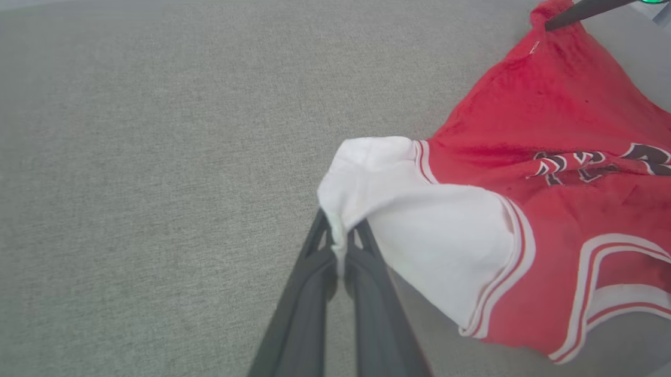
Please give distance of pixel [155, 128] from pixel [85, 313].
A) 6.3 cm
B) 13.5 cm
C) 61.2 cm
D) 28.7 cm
B
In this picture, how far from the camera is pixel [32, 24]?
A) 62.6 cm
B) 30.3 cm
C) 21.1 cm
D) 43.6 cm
B
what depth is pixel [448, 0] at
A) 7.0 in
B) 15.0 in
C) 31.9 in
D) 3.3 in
B
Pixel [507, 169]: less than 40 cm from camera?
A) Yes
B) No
A
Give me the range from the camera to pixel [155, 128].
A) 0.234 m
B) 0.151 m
A
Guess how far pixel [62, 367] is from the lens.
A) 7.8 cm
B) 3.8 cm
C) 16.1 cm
C
